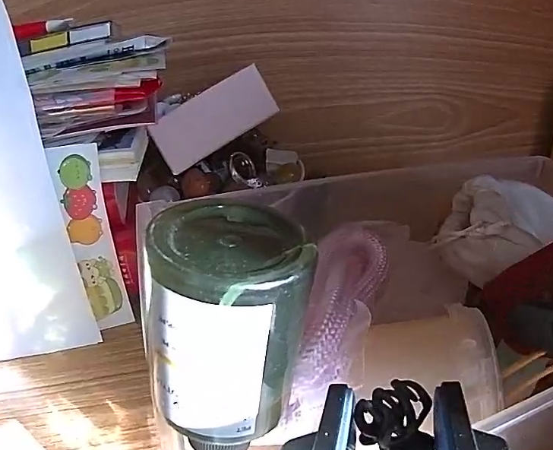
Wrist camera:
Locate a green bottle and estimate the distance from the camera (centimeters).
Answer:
(224, 321), 9.3 centimeters
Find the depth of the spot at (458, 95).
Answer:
About 36.4 centimeters.
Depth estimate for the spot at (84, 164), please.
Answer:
About 22.4 centimeters.
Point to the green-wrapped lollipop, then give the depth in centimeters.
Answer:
Not in view.
